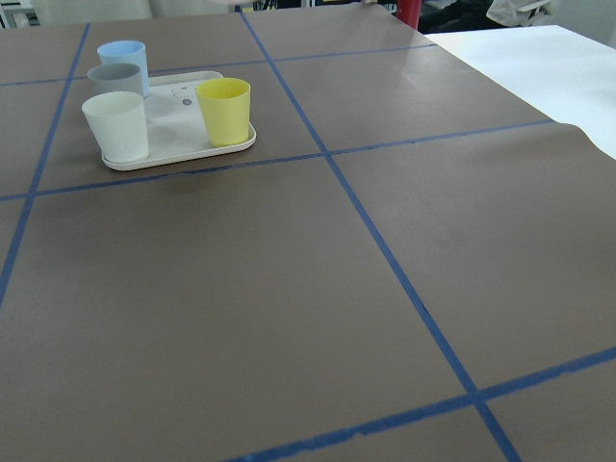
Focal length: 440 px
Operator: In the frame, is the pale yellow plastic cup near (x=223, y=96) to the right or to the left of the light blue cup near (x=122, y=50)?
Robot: right
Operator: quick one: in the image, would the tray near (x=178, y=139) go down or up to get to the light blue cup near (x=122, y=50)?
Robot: up
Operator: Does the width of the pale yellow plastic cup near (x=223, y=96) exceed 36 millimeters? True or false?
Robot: true
